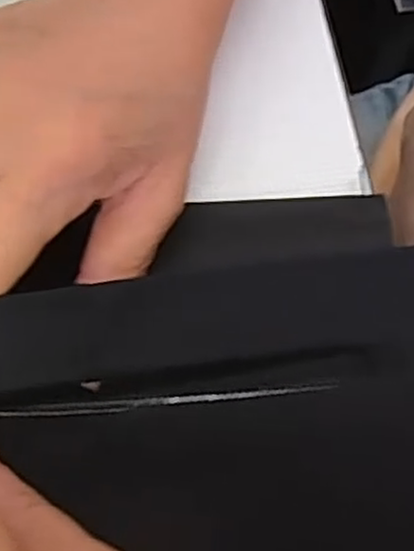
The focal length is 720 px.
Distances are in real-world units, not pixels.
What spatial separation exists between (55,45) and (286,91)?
0.12 metres

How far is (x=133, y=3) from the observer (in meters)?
0.19

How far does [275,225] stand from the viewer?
0.715 feet

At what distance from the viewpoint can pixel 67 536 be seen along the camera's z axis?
0.557 ft

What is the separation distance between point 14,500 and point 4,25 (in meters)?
0.12

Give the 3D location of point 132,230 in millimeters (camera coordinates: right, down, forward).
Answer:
(-21, -13, 196)

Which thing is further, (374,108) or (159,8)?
(374,108)

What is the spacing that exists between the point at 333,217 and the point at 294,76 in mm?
83

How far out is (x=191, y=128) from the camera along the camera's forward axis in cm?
20.1

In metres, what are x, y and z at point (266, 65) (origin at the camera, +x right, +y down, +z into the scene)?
(0.024, -0.083, 0.276)

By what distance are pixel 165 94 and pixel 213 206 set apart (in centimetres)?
4.3

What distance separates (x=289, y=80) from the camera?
27.7cm

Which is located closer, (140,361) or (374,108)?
(140,361)

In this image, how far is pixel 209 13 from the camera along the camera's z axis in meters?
0.20

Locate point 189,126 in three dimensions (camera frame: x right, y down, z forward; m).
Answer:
(-0.005, -0.043, 0.200)

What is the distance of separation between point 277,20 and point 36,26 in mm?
113

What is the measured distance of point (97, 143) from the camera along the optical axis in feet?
0.56

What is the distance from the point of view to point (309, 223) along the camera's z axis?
8.61 inches

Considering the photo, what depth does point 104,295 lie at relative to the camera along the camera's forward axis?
0.19m
